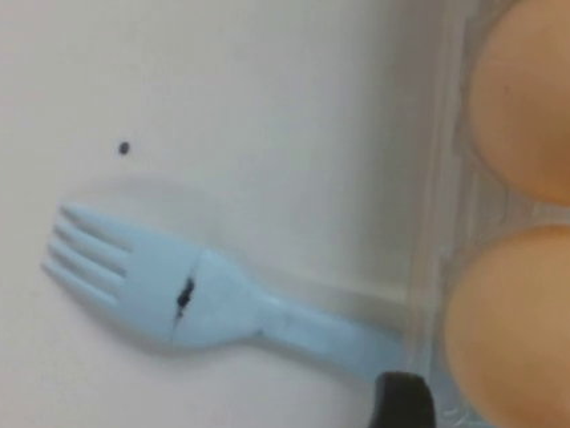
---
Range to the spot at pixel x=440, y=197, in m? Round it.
0.19 m

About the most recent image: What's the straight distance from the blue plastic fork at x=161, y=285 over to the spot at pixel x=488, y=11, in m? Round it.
0.10 m

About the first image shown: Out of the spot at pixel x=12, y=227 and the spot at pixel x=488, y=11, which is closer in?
the spot at pixel x=488, y=11

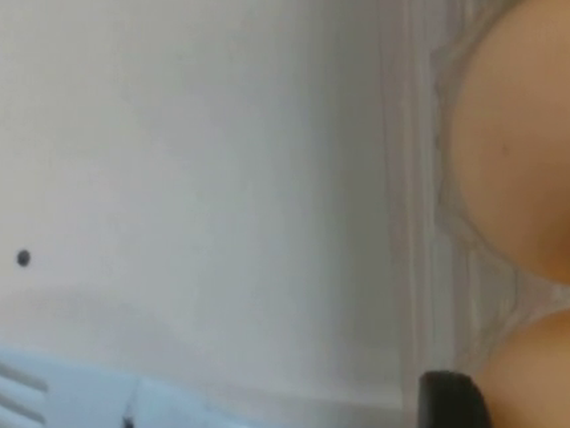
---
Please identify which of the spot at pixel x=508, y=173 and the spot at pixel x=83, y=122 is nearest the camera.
the spot at pixel x=508, y=173

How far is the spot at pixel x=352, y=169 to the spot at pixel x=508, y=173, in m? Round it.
0.05 m

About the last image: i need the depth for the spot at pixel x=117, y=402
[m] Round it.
0.15 m

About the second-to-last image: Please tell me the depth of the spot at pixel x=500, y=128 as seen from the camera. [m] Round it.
0.15 m

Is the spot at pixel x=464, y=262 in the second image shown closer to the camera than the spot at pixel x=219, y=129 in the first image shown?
yes

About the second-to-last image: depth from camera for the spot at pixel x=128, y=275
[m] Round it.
0.19 m

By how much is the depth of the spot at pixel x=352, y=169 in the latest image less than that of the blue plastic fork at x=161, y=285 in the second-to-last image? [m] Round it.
0.04 m

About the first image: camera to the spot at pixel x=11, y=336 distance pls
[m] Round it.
0.21 m

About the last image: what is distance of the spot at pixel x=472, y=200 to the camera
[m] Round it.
0.11 m

